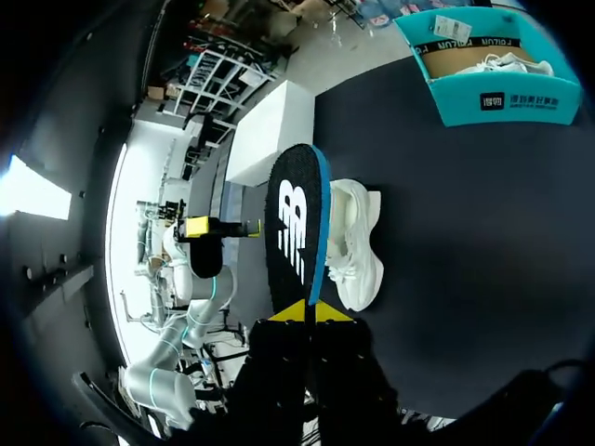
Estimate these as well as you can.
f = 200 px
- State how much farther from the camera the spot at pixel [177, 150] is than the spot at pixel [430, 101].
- 324.2 cm.
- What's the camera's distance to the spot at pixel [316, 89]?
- 183.3 cm.
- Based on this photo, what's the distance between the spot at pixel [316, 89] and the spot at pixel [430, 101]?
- 199.1 cm.
